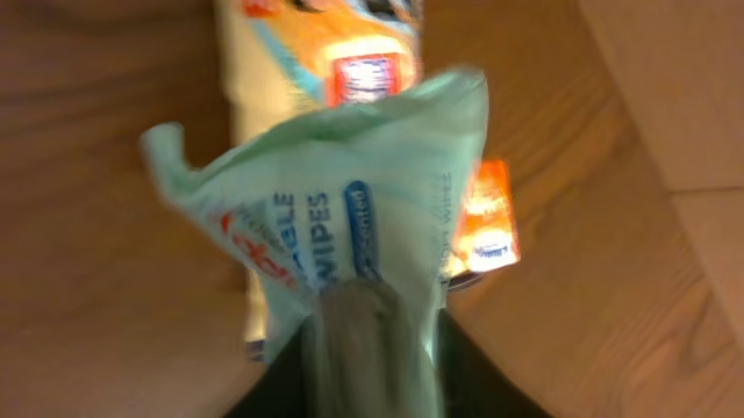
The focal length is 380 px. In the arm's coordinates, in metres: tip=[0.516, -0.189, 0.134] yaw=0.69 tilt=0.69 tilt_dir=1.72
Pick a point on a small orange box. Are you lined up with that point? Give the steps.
Small orange box: pixel (488, 215)
Spot straight below the gripper: (277, 298)
Error right in the image ≈ 0.135 m
Error up in the image ≈ 0.054 m
Image right, in the arm's axes = (cos(yaw), sin(yaw)) = (cos(0.69), sin(0.69)) = (0.771, 0.637)
Image up, in the arm's axes = (-sin(yaw), cos(yaw)) = (-0.637, 0.771)
Move = error right × image right + error up × image up = 0.135 × (0.771, 0.637) + 0.054 × (-0.637, 0.771) = (0.070, 0.128) m
New position = tip + move = (0.516, -0.189) + (0.070, 0.128) = (0.586, -0.061) m
Length of the move = √(0.070² + 0.128²) = 0.146 m
Lined up (within 0.02 m)? 0.146 ≥ 0.02, so no
